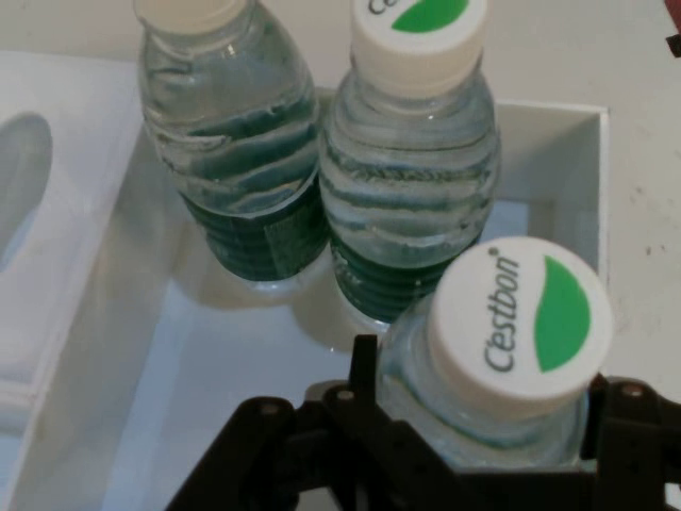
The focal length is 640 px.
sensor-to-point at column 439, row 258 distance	219 millimeters
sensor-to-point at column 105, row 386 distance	277 millimeters
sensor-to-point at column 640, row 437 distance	113 millimeters
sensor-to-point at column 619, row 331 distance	311 millimeters
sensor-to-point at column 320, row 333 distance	315 millimeters
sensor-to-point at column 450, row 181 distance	187 millimeters
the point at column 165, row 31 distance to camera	172 millimeters
